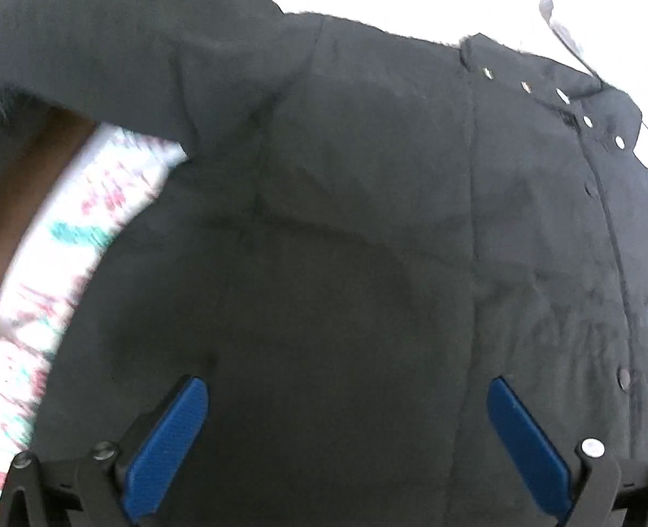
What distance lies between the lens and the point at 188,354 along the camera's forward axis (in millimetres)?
117

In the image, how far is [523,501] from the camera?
0.316ft

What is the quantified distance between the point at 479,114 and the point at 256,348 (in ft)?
0.763

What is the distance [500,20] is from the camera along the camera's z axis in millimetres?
367

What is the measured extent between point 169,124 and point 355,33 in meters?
0.191

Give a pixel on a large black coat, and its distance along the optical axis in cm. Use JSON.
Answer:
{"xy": [385, 247], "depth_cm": 15.1}

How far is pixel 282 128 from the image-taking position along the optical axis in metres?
0.166

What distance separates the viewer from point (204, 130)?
15.6 cm

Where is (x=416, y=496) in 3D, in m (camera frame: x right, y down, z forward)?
(0.033, 0.085, 0.097)

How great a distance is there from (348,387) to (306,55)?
0.675ft

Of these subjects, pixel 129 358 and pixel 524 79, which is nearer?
pixel 129 358

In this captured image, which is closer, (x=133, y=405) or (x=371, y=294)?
(x=133, y=405)

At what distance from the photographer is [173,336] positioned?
118mm

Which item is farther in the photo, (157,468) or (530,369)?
(530,369)

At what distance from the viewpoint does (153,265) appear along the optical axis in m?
0.127

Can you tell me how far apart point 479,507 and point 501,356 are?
0.225ft

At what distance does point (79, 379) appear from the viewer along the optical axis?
9.9 centimetres

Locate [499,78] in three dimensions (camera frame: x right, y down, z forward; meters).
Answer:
(0.169, -0.189, 0.263)
